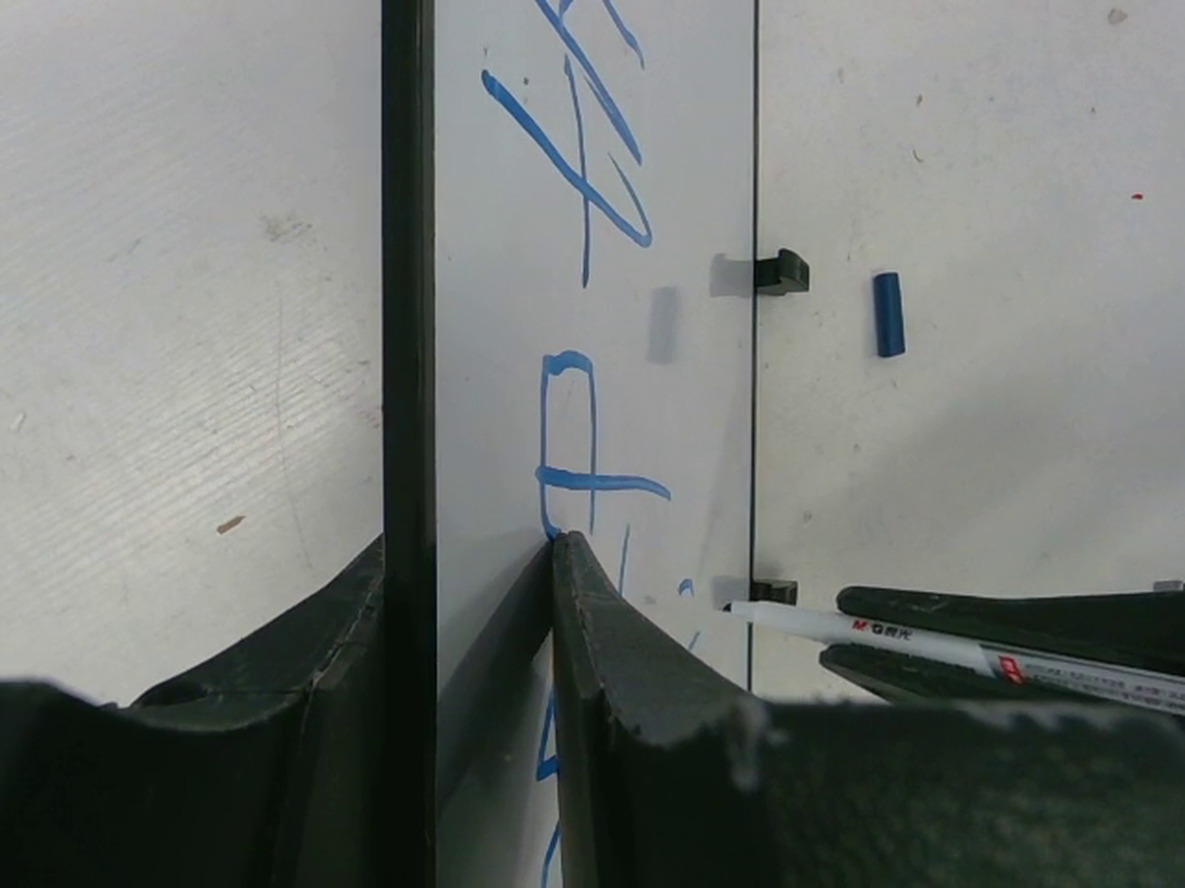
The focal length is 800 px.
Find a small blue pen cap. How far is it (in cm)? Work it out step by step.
Position in the image: (884, 285)
Opposite edges: (885, 272), (892, 355)
Size in pixels = sqrt((892 - 885)^2 + (355 - 272)^2) = 83 px
True size: about 4.1 cm
Depth = focal length * true size / size in pixels = 800 * 4.1 / 83 = 39.5 cm
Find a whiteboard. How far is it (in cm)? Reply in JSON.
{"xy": [595, 102], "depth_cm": 16.5}
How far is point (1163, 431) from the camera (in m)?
0.44
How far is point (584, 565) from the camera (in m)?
0.12
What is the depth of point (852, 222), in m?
0.40
